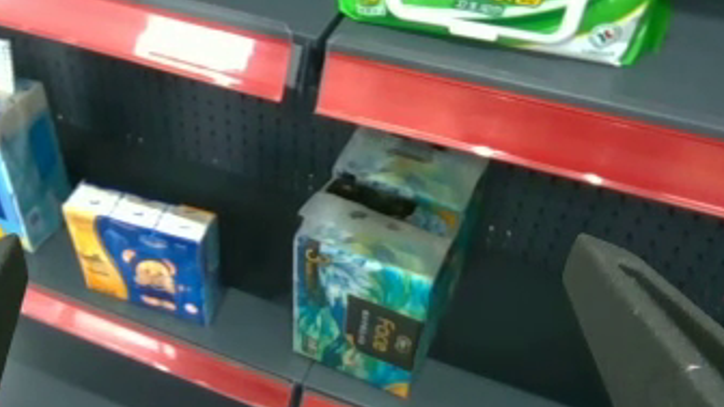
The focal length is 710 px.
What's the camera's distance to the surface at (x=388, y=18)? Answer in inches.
18.9 inches
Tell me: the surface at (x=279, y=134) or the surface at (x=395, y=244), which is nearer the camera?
the surface at (x=395, y=244)
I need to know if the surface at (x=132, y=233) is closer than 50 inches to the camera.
yes
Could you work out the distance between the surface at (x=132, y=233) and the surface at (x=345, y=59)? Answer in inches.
13.2 inches
